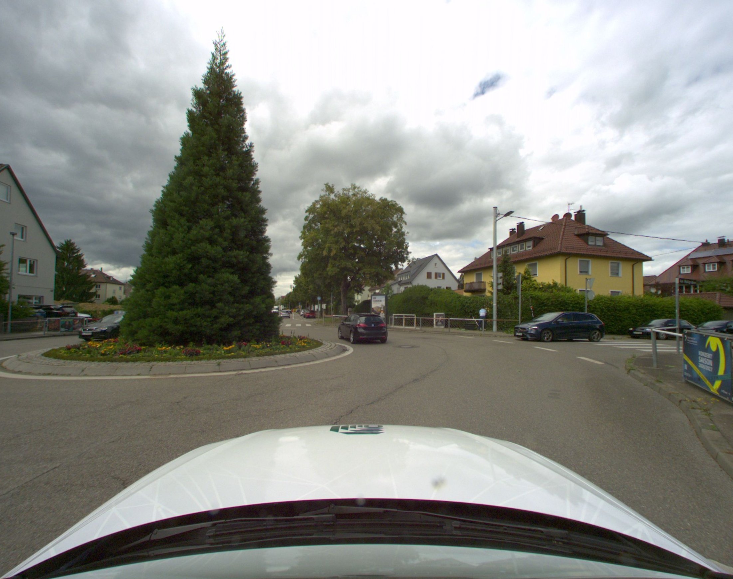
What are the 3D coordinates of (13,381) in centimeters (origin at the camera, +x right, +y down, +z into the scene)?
(-747, 193, 641)

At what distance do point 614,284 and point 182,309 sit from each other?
1462 inches

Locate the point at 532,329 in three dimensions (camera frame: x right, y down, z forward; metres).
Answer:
(8.19, 2.00, 16.33)

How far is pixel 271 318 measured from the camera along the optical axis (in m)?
12.6

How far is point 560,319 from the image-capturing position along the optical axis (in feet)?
54.0

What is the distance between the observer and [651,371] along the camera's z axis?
770 cm

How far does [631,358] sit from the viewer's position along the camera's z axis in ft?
33.0

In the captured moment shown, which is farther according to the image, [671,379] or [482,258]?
[482,258]

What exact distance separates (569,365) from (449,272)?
57.1 meters

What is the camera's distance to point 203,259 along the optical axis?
10.8m

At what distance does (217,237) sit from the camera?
11593 mm

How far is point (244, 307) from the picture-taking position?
1116cm

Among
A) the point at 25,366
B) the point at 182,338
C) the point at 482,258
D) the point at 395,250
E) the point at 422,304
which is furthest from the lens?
the point at 482,258

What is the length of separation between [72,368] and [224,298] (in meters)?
4.43

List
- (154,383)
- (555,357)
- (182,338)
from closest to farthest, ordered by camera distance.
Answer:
1. (154,383)
2. (555,357)
3. (182,338)

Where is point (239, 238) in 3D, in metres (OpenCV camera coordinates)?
(-4.73, -1.86, 11.82)

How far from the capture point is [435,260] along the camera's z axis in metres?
64.1

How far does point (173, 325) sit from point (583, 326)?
1823cm

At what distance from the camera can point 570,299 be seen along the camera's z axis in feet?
75.6

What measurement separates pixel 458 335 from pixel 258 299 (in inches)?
511

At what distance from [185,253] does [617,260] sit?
123ft

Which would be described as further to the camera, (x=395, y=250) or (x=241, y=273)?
(x=395, y=250)

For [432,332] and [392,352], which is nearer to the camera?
[392,352]
